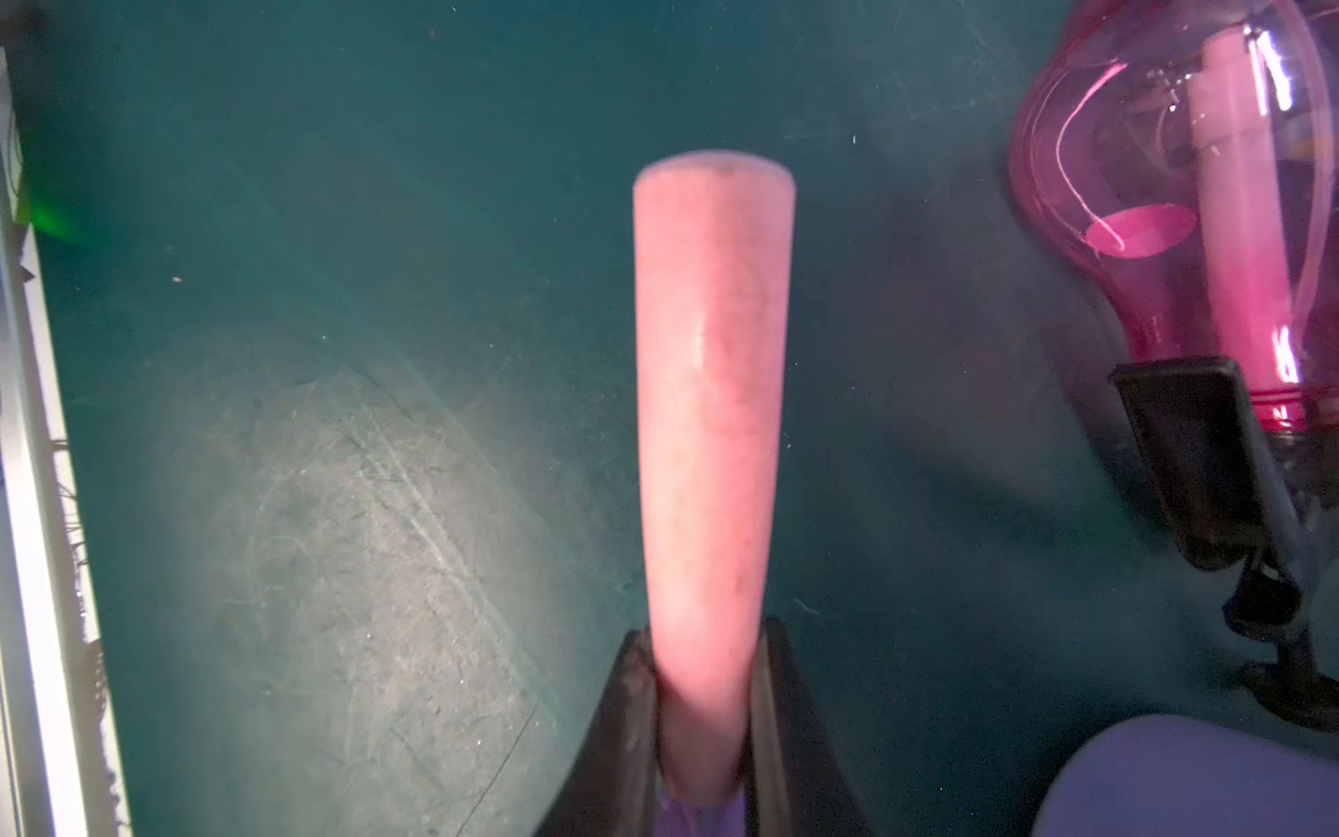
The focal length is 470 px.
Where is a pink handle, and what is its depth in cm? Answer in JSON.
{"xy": [713, 201], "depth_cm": 6.5}
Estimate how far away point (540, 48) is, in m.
0.24
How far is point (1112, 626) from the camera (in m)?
0.23
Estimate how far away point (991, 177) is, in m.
0.27
